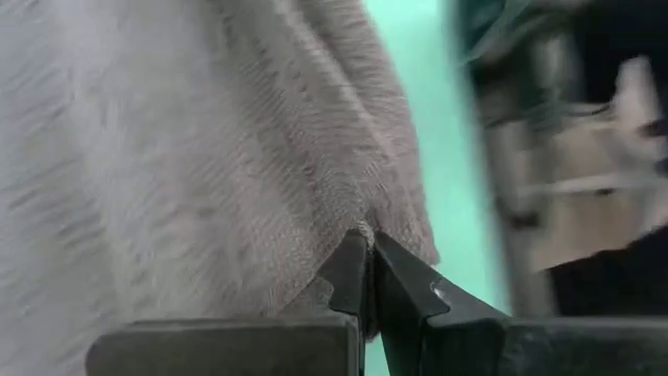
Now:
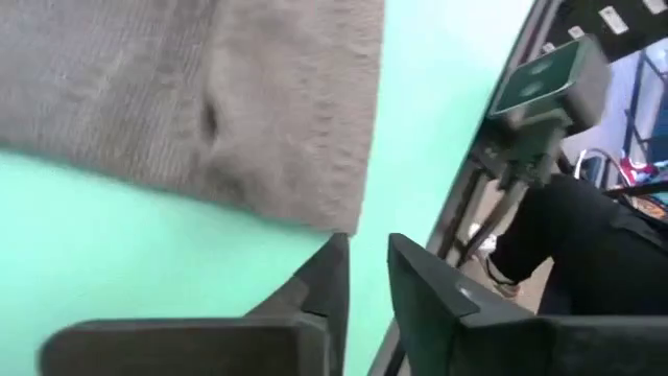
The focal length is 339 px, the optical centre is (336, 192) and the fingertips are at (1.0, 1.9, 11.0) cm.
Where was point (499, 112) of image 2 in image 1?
[477, 54]
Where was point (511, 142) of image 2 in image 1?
[503, 72]
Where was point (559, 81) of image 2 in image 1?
out of view
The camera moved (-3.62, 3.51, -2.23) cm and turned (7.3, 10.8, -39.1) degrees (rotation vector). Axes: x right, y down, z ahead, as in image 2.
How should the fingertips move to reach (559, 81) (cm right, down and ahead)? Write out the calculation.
In image 1: out of view, so can't triangulate
Estimated depth ≈ 15.9 cm
Right of the camera ≈ 10.6 cm
Down from the camera ≈ -5.3 cm
Offset = (right, down, depth) − fingertips = (10.6, -5.3, 15.9) − (1.0, 1.9, 11.0) = (9.6, -7.2, 4.9) cm
Would closing now pinch that exact spot? no
